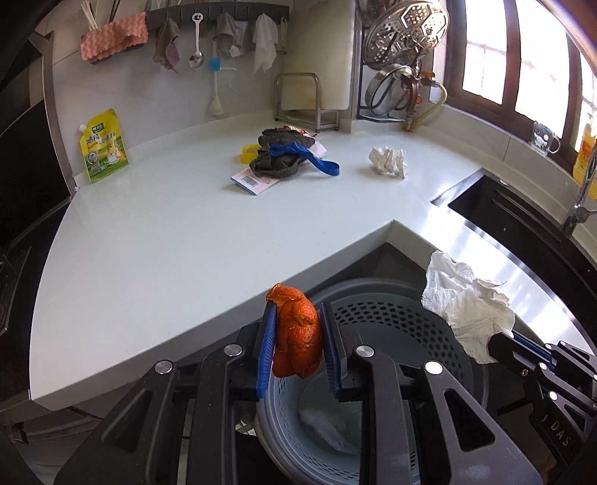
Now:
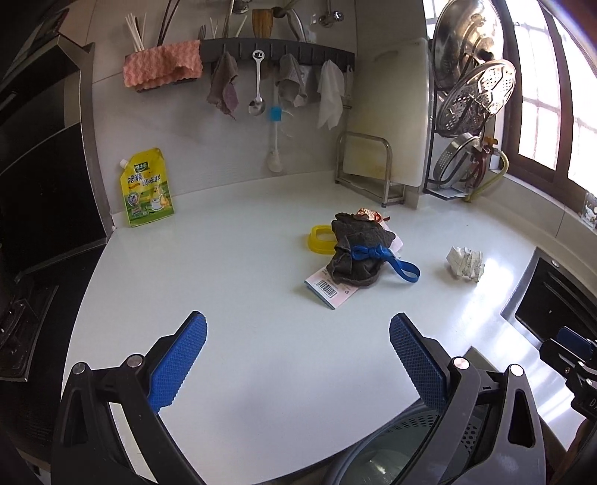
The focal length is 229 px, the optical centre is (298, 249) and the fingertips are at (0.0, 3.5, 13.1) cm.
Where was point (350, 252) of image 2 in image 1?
[269, 151]
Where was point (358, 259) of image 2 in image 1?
[276, 156]
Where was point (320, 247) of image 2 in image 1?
[249, 158]
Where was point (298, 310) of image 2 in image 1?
[223, 199]
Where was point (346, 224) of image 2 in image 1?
[270, 136]
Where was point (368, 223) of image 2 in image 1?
[289, 132]
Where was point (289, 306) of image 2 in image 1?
[217, 198]
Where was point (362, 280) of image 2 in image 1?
[280, 170]
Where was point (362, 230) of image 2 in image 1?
[283, 137]
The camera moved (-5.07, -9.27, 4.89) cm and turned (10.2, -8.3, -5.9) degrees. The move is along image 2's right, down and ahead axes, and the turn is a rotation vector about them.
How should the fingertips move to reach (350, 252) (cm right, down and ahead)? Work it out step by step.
In image 1: (269, 151)
Lens distortion: too large to triangulate
Depth by eye ≈ 30.0 cm
Right of the camera = (x - centre x) × depth / focal length = (350 - 298) × 30.0 / 229 = 6.8 cm
Down from the camera = (y - centre y) × depth / focal length = (252 - 249) × 30.0 / 229 = 0.4 cm
Offset = (right, down, depth) - fingertips = (6.8, 0.4, 30.0) - (0.0, 3.5, 13.1) = (6.8, -3.1, 16.9) cm
Between the fingers? no
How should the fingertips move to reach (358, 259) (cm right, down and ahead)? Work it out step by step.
In image 1: (276, 156)
Lens distortion: too large to triangulate
Depth by eye ≈ 28.8 cm
Right of the camera ≈ 7.7 cm
Down from the camera ≈ 1.3 cm
Offset = (right, down, depth) - fingertips = (7.7, 1.3, 28.8) - (0.0, 3.5, 13.1) = (7.7, -2.2, 15.7) cm
Between the fingers? no
